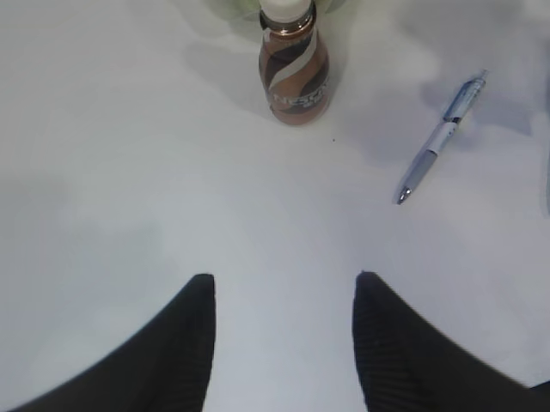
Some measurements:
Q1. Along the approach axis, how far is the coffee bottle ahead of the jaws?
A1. 222 millimetres

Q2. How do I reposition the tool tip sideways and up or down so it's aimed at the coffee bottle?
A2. Right by 10 millimetres / up by 43 millimetres

